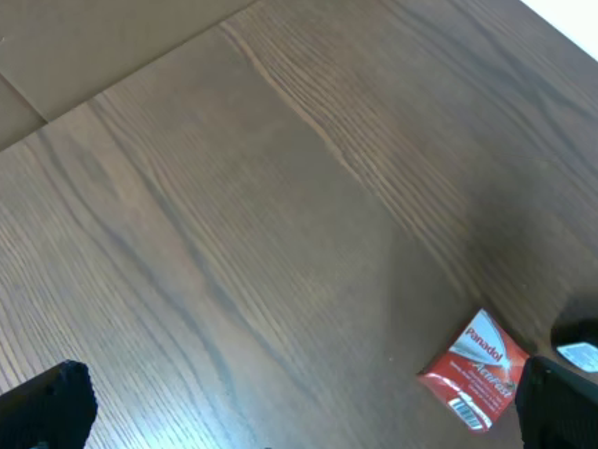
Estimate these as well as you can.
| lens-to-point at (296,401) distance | 42.4 centimetres. |
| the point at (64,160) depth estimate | 51.2 centimetres. |
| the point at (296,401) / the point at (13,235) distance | 35.0 centimetres. |
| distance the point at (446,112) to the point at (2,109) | 53.8 centimetres. |
